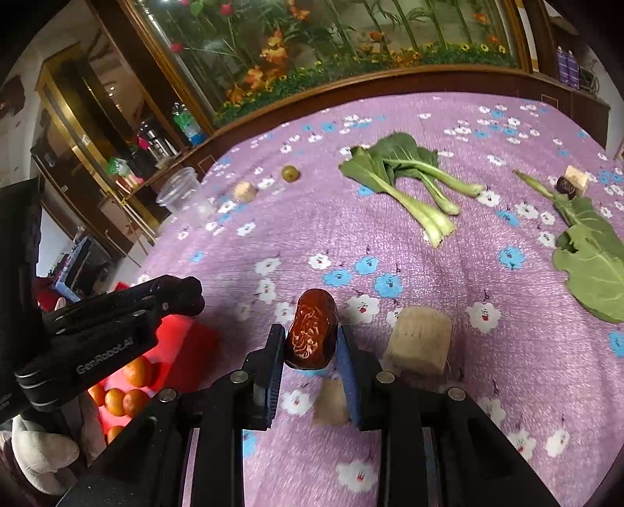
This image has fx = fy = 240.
est. distance the spot at pixel (491, 277) to the red date at (312, 330) (cm): 13
the red date at (312, 330) observed depth (cm): 11
the spot at pixel (130, 115) rearward offset from the spot at pixel (358, 182) (cm): 99
the spot at pixel (187, 93) camera range (cm): 95
the spot at pixel (491, 277) depth value (cm): 13
proximity winner the spot at pixel (299, 137) vs the spot at pixel (426, 180): spot at pixel (426, 180)
estimated depth of the spot at pixel (141, 371) (cm): 18
